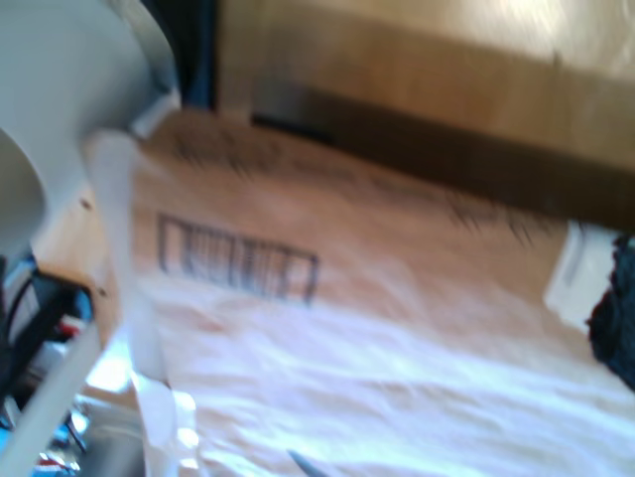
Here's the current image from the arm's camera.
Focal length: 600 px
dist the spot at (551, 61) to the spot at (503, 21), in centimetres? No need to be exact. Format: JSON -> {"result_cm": 3}
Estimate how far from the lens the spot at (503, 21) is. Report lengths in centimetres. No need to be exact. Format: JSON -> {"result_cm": 28}
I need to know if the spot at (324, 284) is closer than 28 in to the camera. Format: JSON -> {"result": true}
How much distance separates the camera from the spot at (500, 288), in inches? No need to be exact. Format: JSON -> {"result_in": 10}
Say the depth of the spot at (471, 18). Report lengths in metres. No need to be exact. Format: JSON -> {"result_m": 0.28}
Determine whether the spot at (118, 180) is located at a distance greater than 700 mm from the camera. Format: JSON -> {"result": false}
